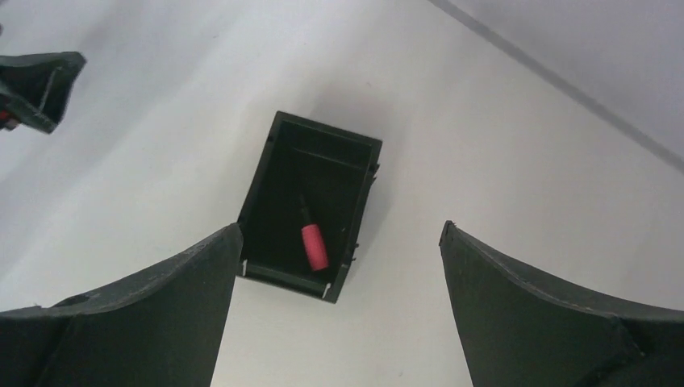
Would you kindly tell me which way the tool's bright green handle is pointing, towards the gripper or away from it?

The tool's handle is red rather than green, and it points towards the gripper.

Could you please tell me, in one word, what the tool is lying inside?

Bin

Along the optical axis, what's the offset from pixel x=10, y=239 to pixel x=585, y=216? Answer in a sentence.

Relative to pixel x=10, y=239, pixel x=585, y=216 is further back by 6.9 centimetres.

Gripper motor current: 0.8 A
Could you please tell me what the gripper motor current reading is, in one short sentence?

The gripper motor current is 0.8 A.

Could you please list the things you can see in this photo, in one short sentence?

I can see a black bin holding a red-handled tool on a white surface, two dark gripper fingers, and part of a dark object at the left edge.

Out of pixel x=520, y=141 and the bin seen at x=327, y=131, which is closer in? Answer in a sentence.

In the comparison between pixel x=520, y=141 and the bin seen at x=327, y=131, the closer to the camera is the bin seen at x=327, y=131.

